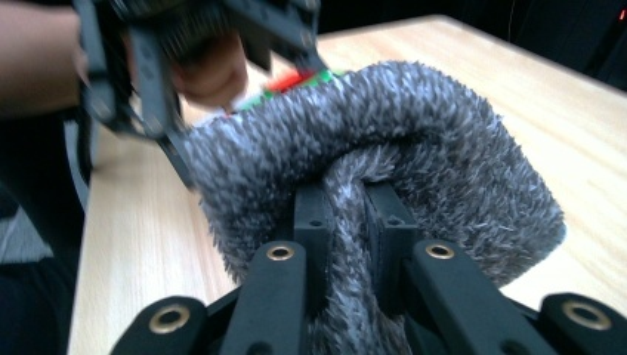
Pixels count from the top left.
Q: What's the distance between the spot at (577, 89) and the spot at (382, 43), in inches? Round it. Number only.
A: 11
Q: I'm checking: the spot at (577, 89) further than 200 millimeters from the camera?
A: yes
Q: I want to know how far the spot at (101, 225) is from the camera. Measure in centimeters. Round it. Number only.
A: 26
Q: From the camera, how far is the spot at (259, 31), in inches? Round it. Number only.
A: 6
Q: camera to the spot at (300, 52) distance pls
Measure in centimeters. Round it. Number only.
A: 15
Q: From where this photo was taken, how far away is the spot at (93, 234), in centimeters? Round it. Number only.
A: 25
